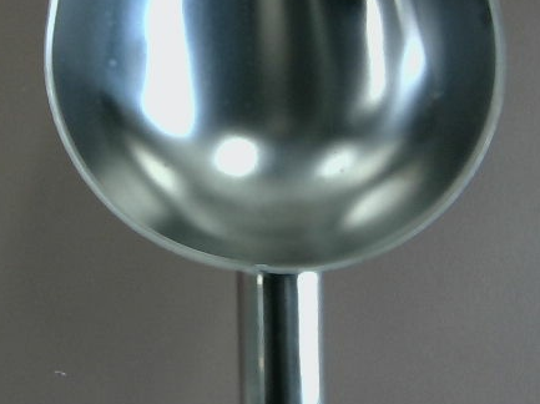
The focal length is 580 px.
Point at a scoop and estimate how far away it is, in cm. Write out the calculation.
Location: (272, 69)
Edge pixels: (69, 153), (483, 153)
Size in the image = 483 - 69 = 414 px
Real size ≈ 11.2 cm
Distance from the camera = focal length · real size / size in the image = 580 · 11.2 / 414 = 15.7 cm
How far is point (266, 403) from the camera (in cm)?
11.2
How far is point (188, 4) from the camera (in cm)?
15.9
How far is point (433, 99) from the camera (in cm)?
15.8
